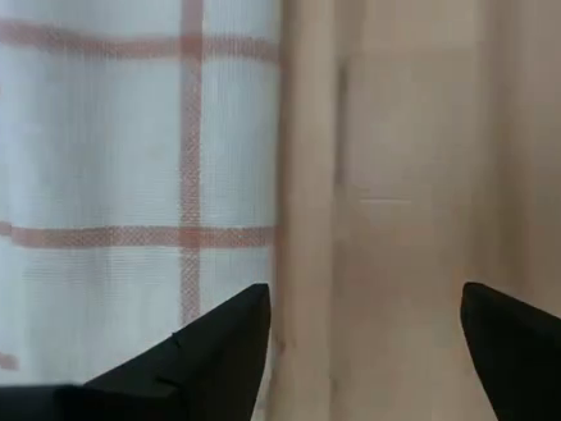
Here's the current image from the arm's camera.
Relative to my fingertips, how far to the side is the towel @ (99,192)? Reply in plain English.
About 92 mm to the left, I think.
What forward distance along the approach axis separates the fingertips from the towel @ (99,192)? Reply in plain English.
It's 45 mm.
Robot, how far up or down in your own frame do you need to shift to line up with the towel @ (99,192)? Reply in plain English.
Jog 20 mm up.
